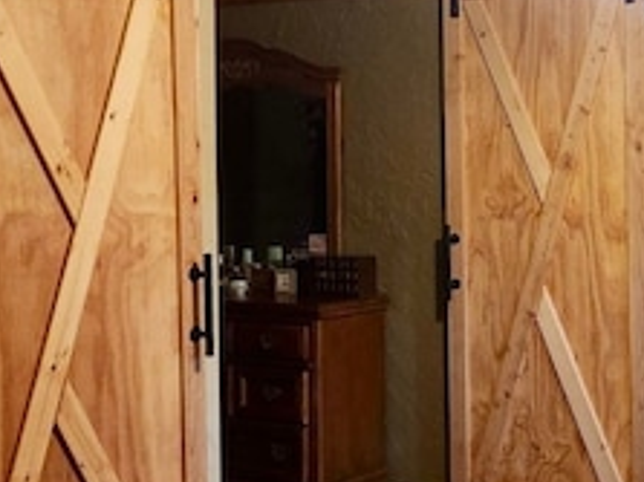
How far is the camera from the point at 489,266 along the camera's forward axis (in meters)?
5.68

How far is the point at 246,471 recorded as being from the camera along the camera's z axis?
5.92 m

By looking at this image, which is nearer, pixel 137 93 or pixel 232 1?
pixel 137 93

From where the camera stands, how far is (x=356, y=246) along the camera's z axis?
6.16m

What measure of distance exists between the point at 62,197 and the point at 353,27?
2.46 m

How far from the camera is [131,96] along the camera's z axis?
161 inches

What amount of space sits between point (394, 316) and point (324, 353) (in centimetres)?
47

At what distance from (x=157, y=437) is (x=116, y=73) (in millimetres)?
1078

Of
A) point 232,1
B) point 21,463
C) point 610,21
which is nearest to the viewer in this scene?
point 21,463

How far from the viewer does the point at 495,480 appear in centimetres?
571

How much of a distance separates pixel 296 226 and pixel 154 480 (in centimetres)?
231

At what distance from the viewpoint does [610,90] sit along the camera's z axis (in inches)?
207

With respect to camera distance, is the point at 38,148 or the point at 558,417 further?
the point at 558,417

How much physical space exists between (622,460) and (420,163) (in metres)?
1.52

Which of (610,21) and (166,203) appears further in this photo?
(610,21)

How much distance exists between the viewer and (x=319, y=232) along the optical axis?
627 cm

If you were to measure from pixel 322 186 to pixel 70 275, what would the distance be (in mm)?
2441

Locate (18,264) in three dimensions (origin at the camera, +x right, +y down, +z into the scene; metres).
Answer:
(-0.80, 0.06, 3.81)

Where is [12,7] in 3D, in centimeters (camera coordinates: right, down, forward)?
(-82, -63, 380)

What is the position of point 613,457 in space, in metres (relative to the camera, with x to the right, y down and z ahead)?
(1.13, 0.84, 5.33)

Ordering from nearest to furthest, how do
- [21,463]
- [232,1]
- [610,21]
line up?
[21,463] < [610,21] < [232,1]

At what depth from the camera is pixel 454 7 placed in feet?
18.6

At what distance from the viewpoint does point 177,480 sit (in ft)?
14.0
